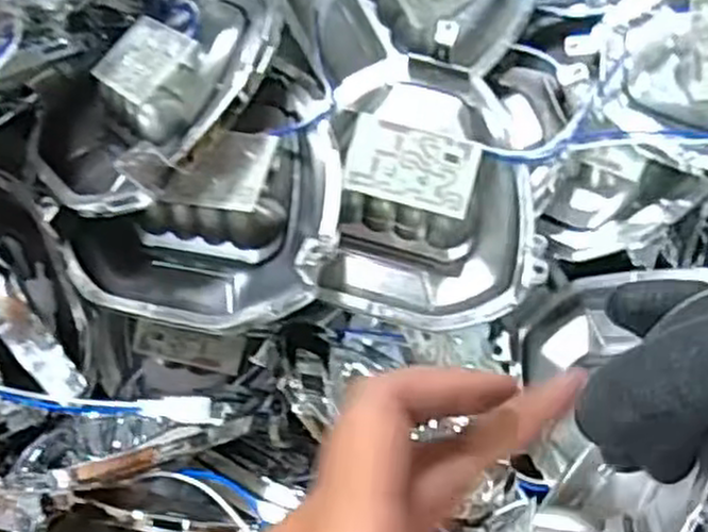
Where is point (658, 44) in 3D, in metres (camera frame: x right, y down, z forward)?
(0.155, -0.110, 0.421)

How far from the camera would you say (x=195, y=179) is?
0.367 meters

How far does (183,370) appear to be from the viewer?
461 millimetres

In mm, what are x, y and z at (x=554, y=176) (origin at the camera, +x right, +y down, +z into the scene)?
(101, -43, 406)

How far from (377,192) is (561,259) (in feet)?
0.366

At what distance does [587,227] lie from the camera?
423mm

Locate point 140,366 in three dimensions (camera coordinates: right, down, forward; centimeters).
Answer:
(-12.3, 6.0, 44.9)

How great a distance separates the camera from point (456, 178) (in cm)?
38.0

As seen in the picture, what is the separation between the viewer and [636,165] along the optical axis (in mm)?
415

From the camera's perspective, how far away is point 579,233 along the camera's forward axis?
41.9 centimetres

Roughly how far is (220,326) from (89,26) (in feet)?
0.641

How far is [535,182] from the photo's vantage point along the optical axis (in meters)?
0.404

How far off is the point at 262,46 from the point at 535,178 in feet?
0.484

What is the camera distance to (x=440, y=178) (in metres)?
0.380

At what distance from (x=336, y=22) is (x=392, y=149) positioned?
0.327 ft

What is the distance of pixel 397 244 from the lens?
1.279ft
